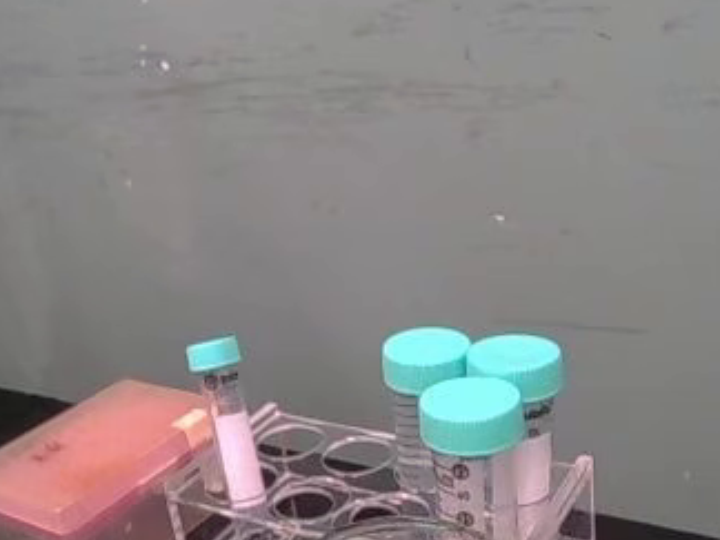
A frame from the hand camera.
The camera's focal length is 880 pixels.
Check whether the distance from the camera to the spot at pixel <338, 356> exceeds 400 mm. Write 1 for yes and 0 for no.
1
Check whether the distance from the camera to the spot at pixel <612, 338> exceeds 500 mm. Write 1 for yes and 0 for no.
1
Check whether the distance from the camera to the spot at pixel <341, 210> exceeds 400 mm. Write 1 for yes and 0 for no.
1
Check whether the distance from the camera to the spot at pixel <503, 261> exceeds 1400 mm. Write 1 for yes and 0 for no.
0
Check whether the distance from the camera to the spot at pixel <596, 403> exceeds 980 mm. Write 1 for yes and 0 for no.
0
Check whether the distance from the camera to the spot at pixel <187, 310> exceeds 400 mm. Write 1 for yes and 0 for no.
1
